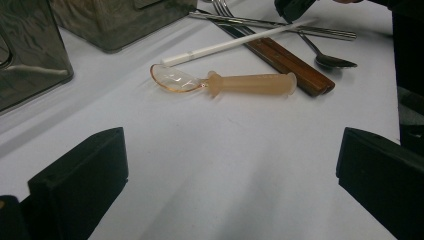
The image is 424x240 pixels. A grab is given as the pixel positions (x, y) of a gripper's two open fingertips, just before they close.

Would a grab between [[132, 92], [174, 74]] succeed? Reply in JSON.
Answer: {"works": true}

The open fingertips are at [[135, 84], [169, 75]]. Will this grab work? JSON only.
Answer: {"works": true}

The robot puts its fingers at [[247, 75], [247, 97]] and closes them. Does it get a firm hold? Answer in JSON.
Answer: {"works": true}

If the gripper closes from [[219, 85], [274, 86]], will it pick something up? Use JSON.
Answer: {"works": false, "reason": "too_narrow"}

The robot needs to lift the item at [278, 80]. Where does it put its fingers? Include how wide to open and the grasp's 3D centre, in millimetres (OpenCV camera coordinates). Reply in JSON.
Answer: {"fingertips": [[244, 73], [248, 99]], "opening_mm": 37, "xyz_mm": [32, -31, 200]}

